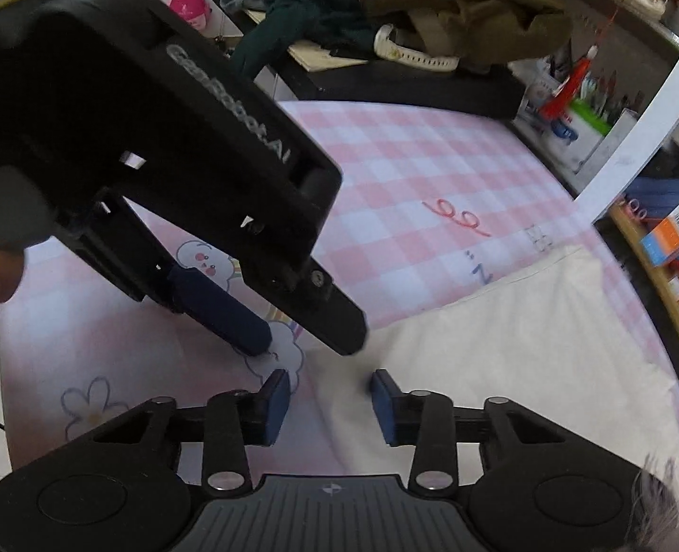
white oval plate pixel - not found
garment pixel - (531, 348)
